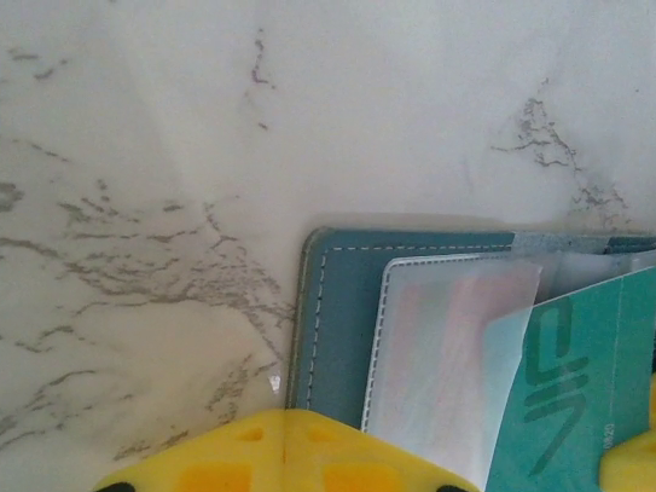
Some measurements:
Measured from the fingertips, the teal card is 8.7 cm away.
